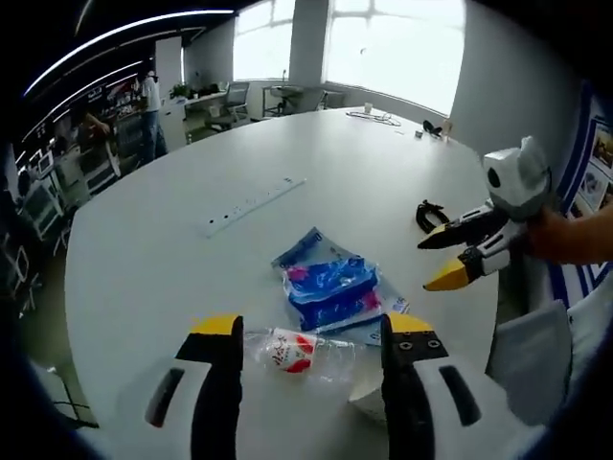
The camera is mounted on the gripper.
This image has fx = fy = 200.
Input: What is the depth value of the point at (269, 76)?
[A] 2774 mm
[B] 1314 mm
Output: A
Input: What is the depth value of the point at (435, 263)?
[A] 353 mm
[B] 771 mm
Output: A
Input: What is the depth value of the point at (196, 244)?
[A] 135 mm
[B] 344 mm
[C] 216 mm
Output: B
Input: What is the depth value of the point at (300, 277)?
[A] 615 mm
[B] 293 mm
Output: B
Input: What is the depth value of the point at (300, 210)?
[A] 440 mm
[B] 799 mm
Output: A
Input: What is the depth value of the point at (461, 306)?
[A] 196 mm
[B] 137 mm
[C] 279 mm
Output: C
